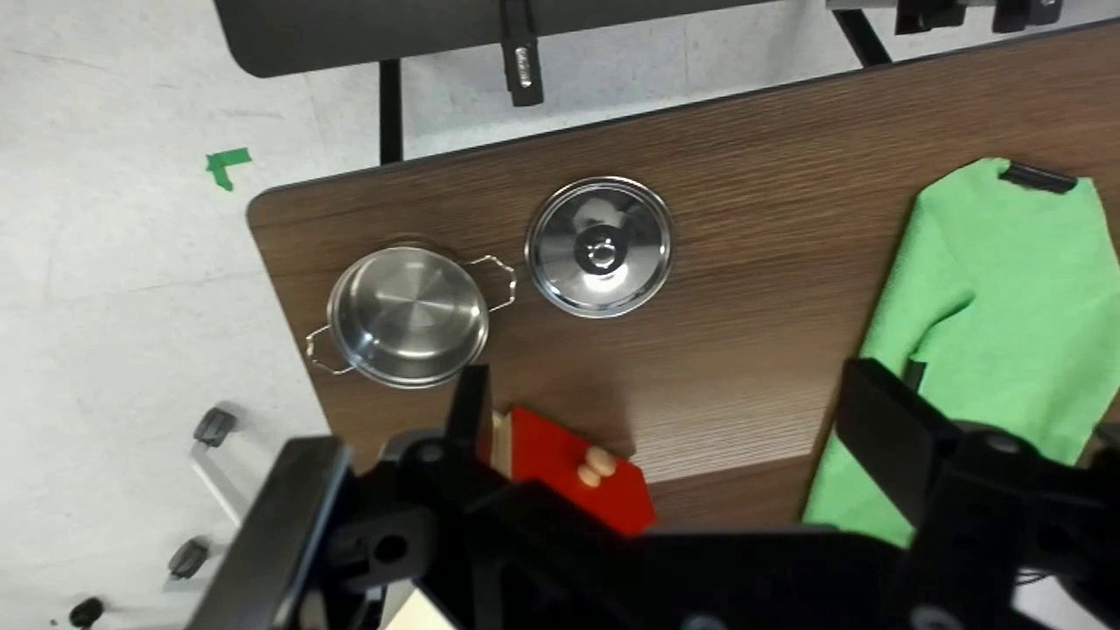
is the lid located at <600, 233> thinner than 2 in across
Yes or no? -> No.
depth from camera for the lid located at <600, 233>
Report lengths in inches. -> 16.4 in.
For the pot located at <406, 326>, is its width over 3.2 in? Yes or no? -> Yes.
